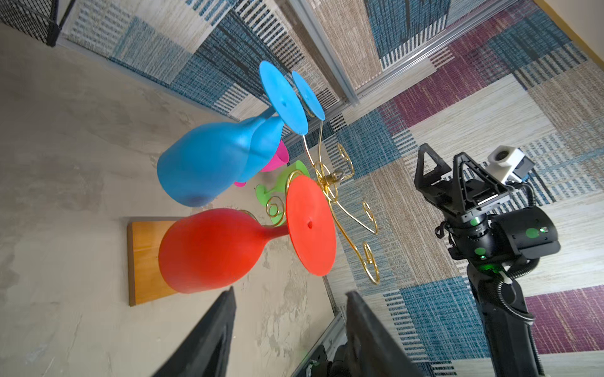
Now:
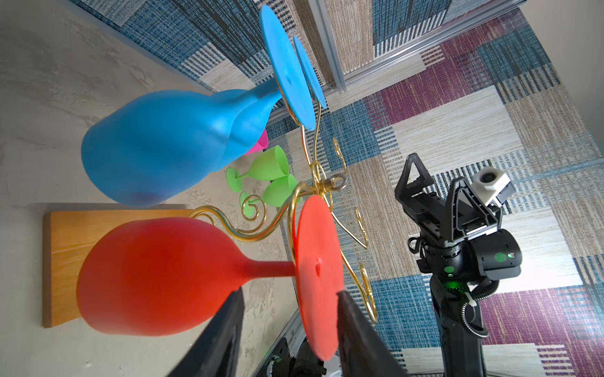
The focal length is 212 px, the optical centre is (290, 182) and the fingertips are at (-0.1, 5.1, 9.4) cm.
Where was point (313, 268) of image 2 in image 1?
[305, 224]
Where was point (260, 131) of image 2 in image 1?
[276, 145]
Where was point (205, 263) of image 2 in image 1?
[237, 232]
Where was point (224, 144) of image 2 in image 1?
[246, 154]
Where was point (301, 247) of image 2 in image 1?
[292, 207]
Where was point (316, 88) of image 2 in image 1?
[310, 101]
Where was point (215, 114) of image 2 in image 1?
[237, 134]
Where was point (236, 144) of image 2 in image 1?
[256, 156]
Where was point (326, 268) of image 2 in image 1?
[318, 225]
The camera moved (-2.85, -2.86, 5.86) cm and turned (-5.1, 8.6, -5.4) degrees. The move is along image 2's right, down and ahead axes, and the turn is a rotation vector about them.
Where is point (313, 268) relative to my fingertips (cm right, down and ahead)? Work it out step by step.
Match in image 1: (305, 224)
Lens distortion: small
Without the rotation = (305, 224) rotated by (5.1, -8.6, 5.4) degrees = (270, 204)
Parallax in y = 204 − 268 = -64 px
Pixels from centre = 204 − 182 = 22 px
Depth = (focal length × move down − pixels from centre × move ahead) / parallax = (212 × (-2.86) − 22 × 5.86) / (-64) = (-606.32 − 128.92) / (-64) = -735.24 / (-64) = 11.5 cm
Right of the camera ≈ 1.3 cm
Down from the camera ≈ 4.4 cm
From the fingertips = (right, down, depth) − fingertips = (1.3, 4.4, 11.5) − (-0.1, 5.1, 9.4) = (1.4, -0.7, 2.1) cm
Between the fingers? no
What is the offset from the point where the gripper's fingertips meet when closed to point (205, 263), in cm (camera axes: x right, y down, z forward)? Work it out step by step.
Match in image 1: (237, 232)
Lens distortion: small
Without the rotation = (237, 232) rotated by (5.1, -8.6, 5.4) degrees = (199, 208)
Parallax in y = 208 − 263 = -55 px
Pixels from centre = 208 − 182 = 26 px
Depth = (focal length × move down − pixels from centre × move ahead) / parallax = (212 × (-2.86) − 26 × 5.86) / (-55) = (-606.32 − 152.36) / (-55) = -758.68 / (-55) = 13.8 cm
Right of the camera ≈ -5.5 cm
Down from the camera ≈ 4.9 cm
From the fingertips = (right, down, depth) − fingertips = (-5.5, 4.9, 13.8) − (-0.1, 5.1, 9.4) = (-5.4, -0.2, 4.4) cm
Between the fingers? no
